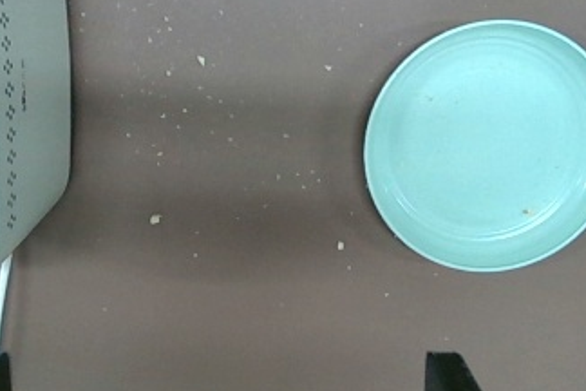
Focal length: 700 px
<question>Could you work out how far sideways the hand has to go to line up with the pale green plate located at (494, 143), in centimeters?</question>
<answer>Right by 19.0 centimeters.</answer>
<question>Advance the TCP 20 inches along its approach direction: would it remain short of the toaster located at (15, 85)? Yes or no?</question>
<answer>No.</answer>
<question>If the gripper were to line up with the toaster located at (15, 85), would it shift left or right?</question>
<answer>Left.</answer>
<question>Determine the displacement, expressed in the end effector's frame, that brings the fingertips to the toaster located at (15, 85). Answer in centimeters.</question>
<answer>Left by 13.5 centimeters, up by 5.0 centimeters, forward by 24.8 centimeters.</answer>
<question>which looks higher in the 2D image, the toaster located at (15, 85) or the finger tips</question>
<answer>The toaster located at (15, 85).</answer>
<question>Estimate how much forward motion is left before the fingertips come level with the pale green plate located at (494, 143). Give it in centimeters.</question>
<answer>38.7 centimeters.</answer>
